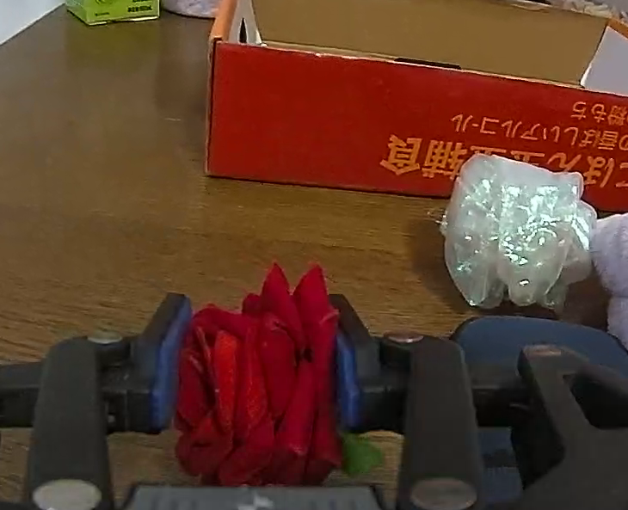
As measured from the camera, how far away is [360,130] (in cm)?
30.1

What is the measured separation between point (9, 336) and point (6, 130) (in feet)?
0.571

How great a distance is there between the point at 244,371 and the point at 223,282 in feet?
0.416

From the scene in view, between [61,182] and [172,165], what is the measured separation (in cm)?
5.9

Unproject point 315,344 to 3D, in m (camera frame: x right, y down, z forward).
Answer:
(0.000, 0.018, 0.129)

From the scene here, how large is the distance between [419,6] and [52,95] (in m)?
0.292

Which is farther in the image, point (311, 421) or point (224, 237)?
point (224, 237)

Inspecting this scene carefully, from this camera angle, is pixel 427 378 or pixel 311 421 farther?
pixel 311 421

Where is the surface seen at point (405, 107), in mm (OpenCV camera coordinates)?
(44, -69, 295)

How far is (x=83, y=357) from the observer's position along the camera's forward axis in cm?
9.6

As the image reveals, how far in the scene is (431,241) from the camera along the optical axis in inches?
11.64

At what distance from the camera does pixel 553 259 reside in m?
0.226

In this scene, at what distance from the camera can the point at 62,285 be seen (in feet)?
0.766

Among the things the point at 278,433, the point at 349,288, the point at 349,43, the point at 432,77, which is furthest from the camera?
the point at 349,43

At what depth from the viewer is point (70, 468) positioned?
6.7cm

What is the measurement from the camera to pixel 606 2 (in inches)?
21.92

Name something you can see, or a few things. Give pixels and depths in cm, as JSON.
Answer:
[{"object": "red rose", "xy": [261, 375], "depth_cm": 12.8}, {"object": "bench", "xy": [3, 198], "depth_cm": 27.6}, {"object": "red box", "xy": [433, 129], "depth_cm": 30.3}]

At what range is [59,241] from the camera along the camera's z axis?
0.257 metres
